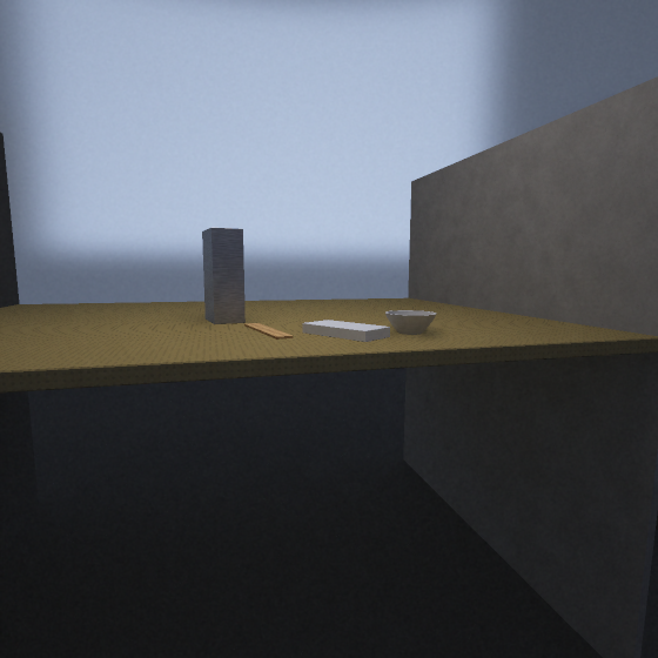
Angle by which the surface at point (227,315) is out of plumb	0 deg
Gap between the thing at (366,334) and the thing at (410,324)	31 mm
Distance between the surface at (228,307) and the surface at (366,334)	405 mm
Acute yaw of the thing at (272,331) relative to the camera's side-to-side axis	63 deg
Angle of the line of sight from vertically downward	82 deg
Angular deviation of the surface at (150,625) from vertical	90 deg
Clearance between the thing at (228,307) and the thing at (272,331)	48 mm
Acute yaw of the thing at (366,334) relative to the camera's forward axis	48 deg
